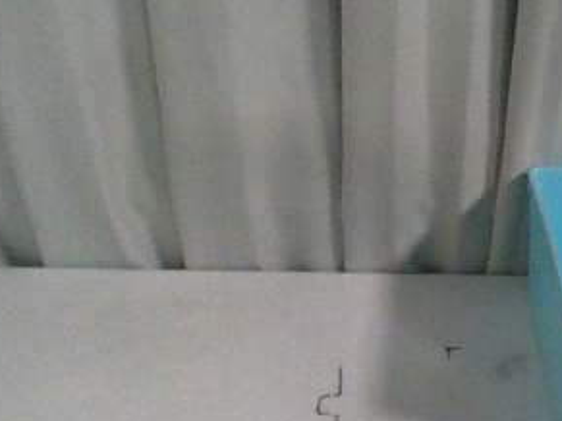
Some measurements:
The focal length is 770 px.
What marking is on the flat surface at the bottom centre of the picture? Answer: A dark, jagged line
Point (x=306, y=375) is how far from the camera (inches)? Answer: 20.9 inches
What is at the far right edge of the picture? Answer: A light blue plastic object, partly in view
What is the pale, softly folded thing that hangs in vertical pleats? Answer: It is a curtain.
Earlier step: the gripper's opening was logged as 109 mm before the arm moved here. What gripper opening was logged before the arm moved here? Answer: 109 mm
